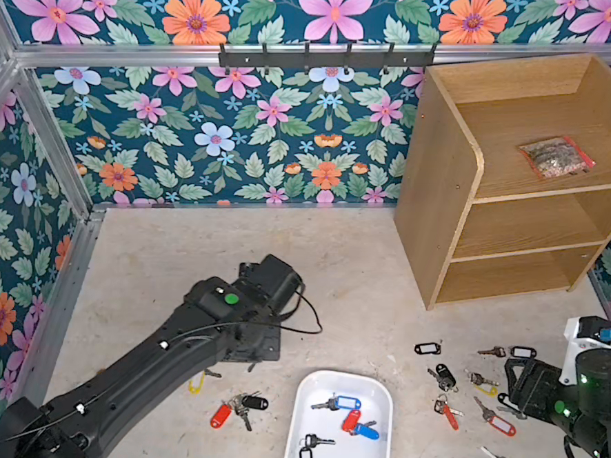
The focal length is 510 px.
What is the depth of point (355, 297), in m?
1.066
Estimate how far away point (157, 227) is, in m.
1.194
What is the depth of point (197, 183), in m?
1.215
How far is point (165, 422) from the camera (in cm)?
90.4
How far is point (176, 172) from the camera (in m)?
1.191
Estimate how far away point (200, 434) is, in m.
0.886
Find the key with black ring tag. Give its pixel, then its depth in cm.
(445, 381), 93.8 cm
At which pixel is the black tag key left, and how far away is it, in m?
(242, 404), 0.909 m
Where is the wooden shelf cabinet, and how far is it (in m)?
(471, 211), 0.814 m
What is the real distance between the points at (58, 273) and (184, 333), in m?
0.779
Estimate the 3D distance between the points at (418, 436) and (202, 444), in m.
0.378
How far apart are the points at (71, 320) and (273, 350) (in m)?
0.521
